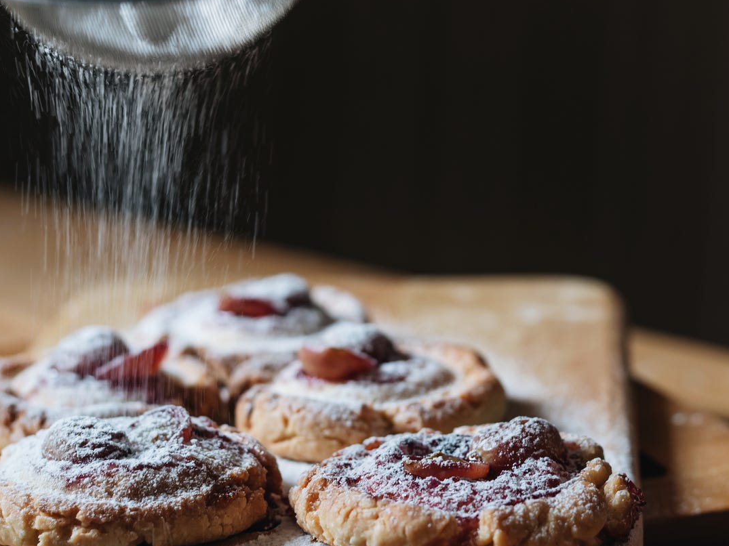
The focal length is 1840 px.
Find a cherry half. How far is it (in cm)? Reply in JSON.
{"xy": [446, 467], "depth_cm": 42.7}
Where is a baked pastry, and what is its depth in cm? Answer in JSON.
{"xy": [466, 496], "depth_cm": 41.5}
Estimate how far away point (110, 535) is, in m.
0.41
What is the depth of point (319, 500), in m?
0.42
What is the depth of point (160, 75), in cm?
46.3
